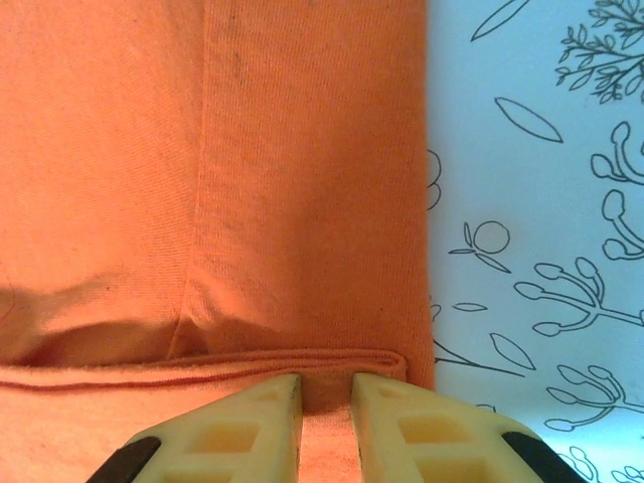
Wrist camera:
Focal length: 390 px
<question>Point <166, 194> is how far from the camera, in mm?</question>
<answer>Its depth is about 101 millimeters.</answer>
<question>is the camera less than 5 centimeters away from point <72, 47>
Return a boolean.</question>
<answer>false</answer>
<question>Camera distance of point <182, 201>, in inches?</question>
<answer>It's roughly 3.9 inches from the lens.</answer>
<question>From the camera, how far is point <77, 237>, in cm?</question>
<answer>11.7 centimeters or so.</answer>
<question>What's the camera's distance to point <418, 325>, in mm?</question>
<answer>89 millimeters, roughly.</answer>
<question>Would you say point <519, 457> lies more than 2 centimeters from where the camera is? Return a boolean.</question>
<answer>true</answer>
